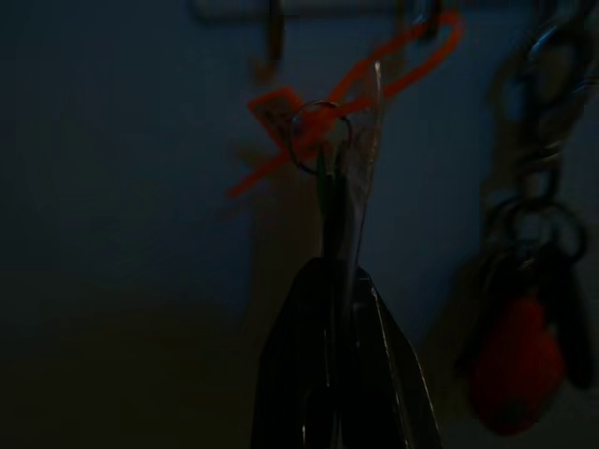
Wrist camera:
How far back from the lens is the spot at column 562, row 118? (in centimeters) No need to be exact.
11 centimetres.

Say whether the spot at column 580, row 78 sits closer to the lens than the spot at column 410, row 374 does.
Nope.

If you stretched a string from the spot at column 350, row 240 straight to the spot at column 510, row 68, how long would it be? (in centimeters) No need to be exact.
7 centimetres.

